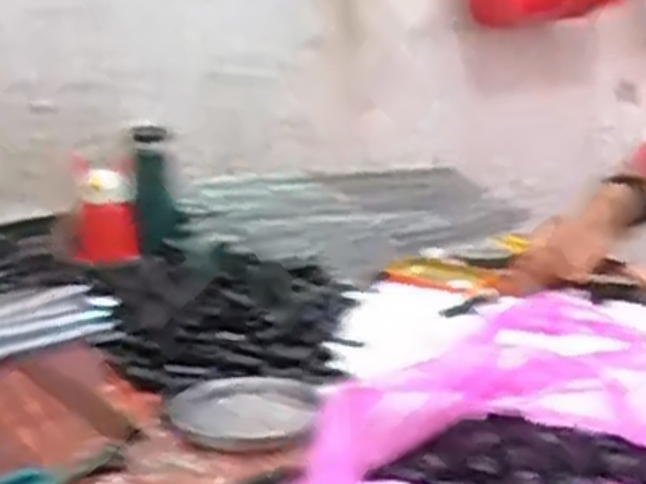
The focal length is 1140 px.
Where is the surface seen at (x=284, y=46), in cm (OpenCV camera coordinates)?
(-5.9, -29.1, 172.9)

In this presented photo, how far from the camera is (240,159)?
1.650 m

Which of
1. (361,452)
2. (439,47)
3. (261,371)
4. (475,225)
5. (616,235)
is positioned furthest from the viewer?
(439,47)

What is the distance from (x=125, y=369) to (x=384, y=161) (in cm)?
78.9

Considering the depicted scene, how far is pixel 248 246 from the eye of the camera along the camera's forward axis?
4.638 ft

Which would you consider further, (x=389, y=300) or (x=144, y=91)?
(x=144, y=91)

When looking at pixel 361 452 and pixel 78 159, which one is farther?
pixel 78 159

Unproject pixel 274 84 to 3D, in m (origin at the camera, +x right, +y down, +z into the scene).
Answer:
(-0.069, -0.218, 1.614)

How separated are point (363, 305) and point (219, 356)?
0.191 m

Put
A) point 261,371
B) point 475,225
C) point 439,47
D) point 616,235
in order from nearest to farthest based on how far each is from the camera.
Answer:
1. point 261,371
2. point 616,235
3. point 475,225
4. point 439,47

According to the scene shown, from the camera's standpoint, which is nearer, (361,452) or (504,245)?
(361,452)

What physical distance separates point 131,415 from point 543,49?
1.082m

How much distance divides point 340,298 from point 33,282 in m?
0.507

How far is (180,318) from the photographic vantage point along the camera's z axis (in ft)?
3.803

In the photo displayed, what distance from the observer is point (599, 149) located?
1.997m

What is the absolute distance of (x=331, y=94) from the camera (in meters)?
1.697

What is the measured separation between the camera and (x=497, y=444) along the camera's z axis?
0.687 metres

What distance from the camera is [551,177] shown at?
1.991 m

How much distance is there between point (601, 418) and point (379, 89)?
111.1 centimetres

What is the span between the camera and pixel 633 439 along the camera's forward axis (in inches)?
28.35

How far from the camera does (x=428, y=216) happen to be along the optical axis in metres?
1.644

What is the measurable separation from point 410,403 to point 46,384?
0.571 m

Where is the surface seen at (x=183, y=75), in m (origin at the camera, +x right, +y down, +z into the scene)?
(-0.205, -0.244, 1.688)
